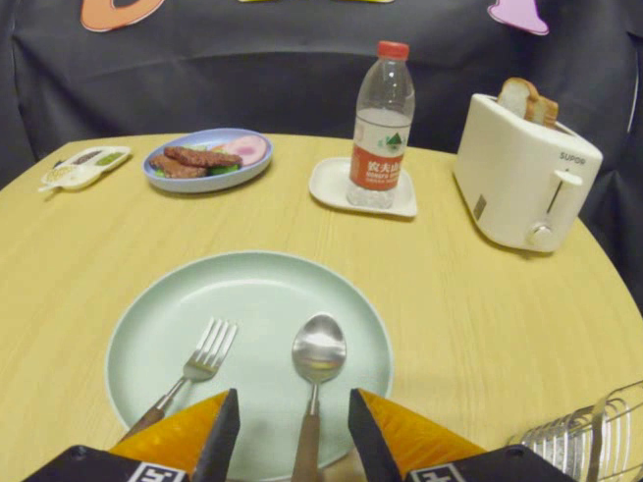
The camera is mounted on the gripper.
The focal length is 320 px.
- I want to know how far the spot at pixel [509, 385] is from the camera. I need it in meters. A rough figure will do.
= 0.20
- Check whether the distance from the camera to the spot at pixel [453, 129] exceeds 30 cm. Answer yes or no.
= yes
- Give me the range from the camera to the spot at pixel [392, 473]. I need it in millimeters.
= 71
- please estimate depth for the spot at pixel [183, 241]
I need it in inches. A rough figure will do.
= 13
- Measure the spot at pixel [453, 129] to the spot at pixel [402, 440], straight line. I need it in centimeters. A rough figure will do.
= 72
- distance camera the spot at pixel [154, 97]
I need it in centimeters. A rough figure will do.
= 60
